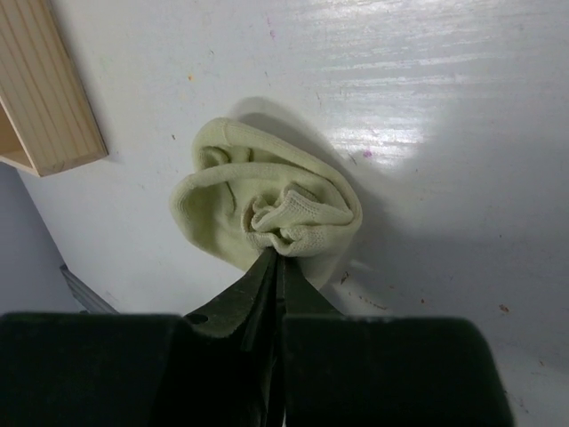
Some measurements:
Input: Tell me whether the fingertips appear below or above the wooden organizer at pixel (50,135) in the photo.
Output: below
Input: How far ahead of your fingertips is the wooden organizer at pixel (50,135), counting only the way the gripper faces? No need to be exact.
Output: about 11 cm
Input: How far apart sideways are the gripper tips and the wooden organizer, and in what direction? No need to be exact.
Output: left: 16 cm
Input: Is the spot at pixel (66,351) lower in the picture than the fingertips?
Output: yes
